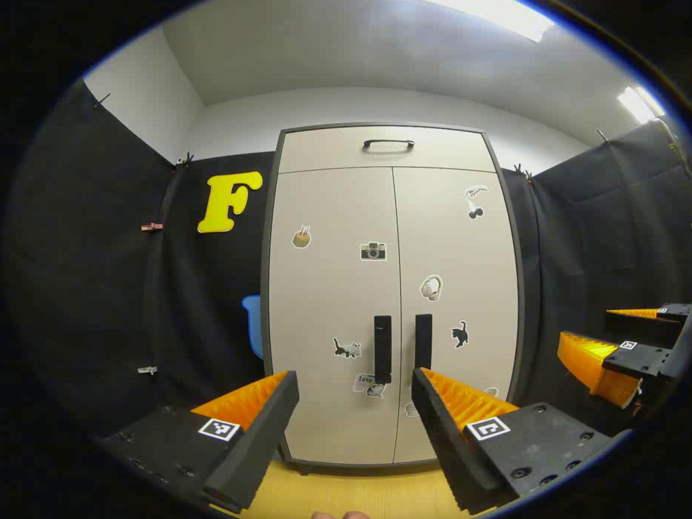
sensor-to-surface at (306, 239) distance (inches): 18.5
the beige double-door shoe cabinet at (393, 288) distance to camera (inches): 17.2
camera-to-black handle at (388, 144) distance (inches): 20.1
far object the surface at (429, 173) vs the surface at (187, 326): surface at (187, 326)
